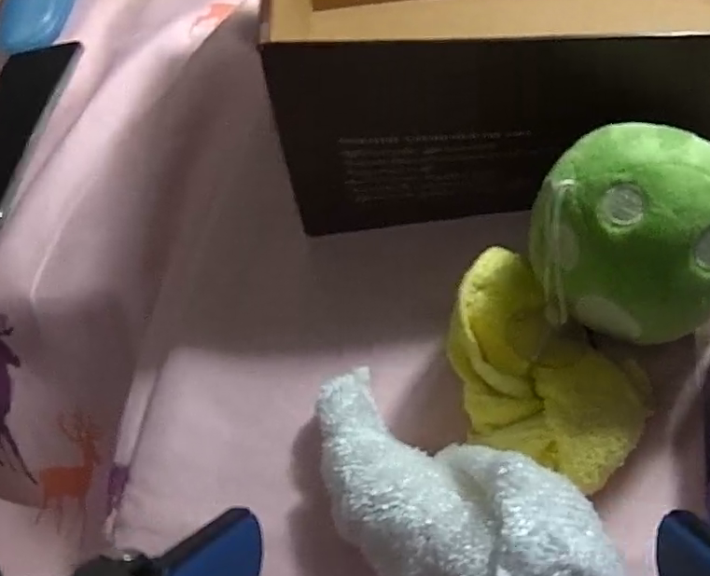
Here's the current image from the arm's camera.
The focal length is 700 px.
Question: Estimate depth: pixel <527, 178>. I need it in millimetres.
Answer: Approximately 308 millimetres.

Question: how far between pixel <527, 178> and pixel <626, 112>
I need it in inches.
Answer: Around 2.3 inches, point to point.

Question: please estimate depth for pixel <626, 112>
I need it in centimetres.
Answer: Close to 26.7 centimetres.

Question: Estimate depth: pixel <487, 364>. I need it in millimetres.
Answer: 242 millimetres.

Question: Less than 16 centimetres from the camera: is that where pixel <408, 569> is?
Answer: No.

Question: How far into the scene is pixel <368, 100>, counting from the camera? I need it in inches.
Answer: Pixel <368, 100> sits about 10.5 inches away.

